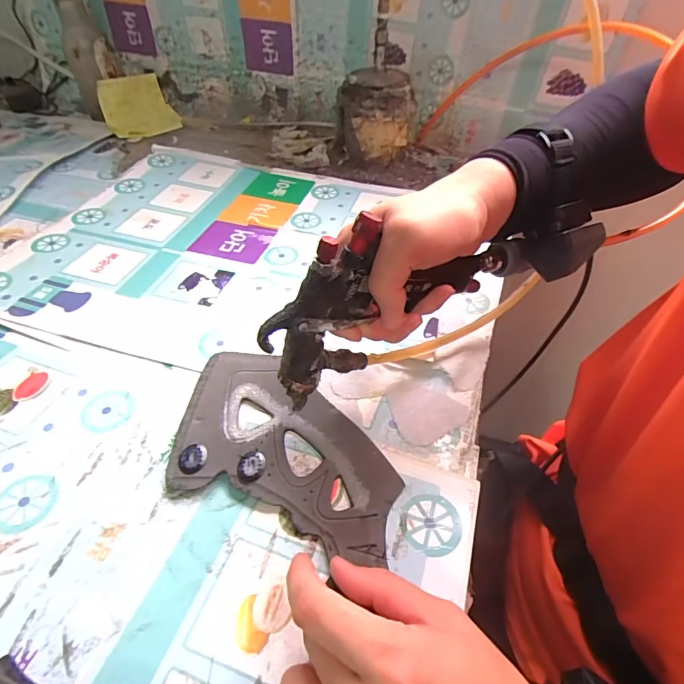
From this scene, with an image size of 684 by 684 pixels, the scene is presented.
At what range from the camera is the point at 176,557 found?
0.875 ft

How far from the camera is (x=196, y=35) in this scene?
0.711 metres

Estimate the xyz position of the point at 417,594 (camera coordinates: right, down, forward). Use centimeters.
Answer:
(4.1, 13.6, 23.0)

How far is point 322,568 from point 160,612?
0.095 metres

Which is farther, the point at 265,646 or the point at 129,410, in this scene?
the point at 129,410

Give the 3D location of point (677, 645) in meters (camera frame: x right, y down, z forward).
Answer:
(0.197, 0.178, 0.250)

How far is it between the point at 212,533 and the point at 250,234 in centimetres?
36.0

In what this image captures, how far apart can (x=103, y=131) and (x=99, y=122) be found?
0.123 ft

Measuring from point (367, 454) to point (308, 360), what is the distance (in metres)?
0.084

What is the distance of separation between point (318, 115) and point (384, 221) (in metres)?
0.587

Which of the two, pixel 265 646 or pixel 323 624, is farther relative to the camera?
pixel 265 646

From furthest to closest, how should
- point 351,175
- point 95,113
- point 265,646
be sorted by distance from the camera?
1. point 95,113
2. point 351,175
3. point 265,646

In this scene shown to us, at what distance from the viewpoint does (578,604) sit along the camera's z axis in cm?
34.5

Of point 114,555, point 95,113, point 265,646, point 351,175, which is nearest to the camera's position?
point 265,646

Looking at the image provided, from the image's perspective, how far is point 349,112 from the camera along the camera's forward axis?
0.609 metres

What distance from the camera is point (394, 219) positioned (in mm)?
254

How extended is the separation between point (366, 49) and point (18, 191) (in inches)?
21.42

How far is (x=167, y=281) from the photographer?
0.462 metres

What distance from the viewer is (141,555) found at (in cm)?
26.8

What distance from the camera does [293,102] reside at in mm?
739

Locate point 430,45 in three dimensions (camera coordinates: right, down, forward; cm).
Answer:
(13.0, -43.8, 63.3)

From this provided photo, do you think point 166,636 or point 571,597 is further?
point 571,597

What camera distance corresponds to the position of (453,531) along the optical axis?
0.928ft
